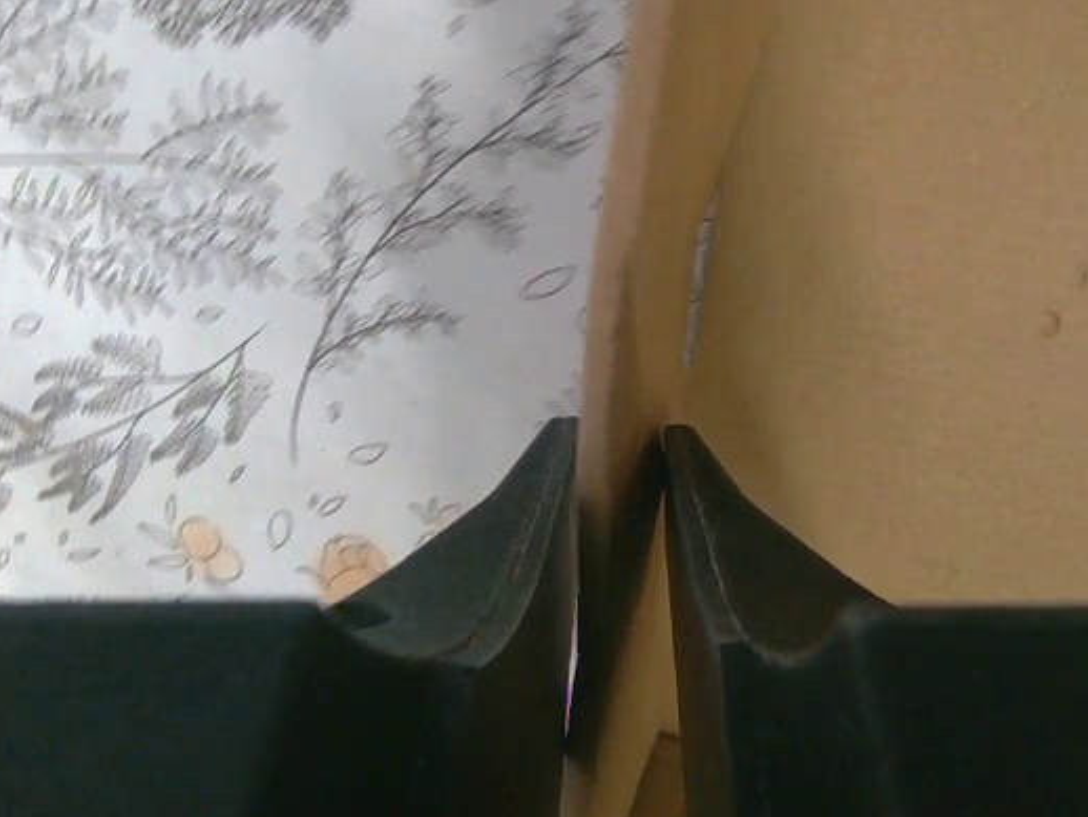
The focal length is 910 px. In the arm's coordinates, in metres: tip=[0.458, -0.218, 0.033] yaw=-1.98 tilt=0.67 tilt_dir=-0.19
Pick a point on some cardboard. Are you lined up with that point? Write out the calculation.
Cardboard: at (1084, 80)
Spot straight below the gripper: (627, 440)
Gap right in the picture: about 0.071 m
Gap up in the picture: about 0.058 m
Picture right, in the arm's axes = (cos(yaw), sin(yaw)) = (cos(-1.98), sin(-1.98)) = (-0.398, -0.917)
Picture up, in the arm's axes = (-sin(yaw), cos(yaw)) = (0.917, -0.398)
Move = gap right * picture right + gap up * picture up = 0.071 * (-0.398, -0.917) + 0.058 * (0.917, -0.398) = (0.025, -0.088) m
New position = tip + move = (0.458, -0.218) + (0.025, -0.088) = (0.483, -0.306) m
Distance to move = sqrt(0.025^2 + (-0.088)^2) = 0.091 m
Lined up (within 0.02 m)? 0.091 >= 0.02, so no
